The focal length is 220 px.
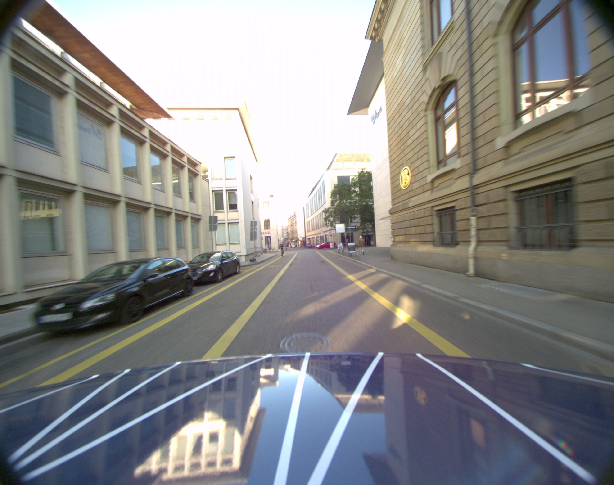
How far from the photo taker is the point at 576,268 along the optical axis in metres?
4.49

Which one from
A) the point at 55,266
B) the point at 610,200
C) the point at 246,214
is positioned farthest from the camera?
the point at 246,214

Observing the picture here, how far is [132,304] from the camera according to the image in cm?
502

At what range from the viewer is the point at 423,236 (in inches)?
408

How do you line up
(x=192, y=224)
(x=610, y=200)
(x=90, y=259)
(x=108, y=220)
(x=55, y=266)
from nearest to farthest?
(x=610, y=200)
(x=55, y=266)
(x=90, y=259)
(x=108, y=220)
(x=192, y=224)

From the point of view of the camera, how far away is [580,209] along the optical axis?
4480 mm

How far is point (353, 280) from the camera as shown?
29.6ft

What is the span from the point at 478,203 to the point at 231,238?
19.4 meters

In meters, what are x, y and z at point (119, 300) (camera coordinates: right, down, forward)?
(-4.07, 1.21, 4.66)

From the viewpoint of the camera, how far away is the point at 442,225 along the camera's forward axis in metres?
9.37

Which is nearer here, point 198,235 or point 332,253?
point 198,235

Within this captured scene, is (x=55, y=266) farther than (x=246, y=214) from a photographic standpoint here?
No

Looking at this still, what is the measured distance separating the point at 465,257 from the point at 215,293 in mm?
9147

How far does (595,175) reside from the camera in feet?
13.6

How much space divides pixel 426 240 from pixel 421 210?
4.83 ft

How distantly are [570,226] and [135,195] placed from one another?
16.8 meters

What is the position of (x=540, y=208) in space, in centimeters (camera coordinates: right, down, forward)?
(648, -103, 601)

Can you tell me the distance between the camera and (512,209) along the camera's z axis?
6.00m

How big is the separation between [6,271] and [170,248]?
306 inches

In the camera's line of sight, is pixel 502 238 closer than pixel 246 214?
Yes

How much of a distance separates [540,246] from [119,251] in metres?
15.4

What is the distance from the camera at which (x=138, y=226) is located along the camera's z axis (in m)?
11.7

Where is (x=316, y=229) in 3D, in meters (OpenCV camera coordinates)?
(2.67, -5.13, 69.88)
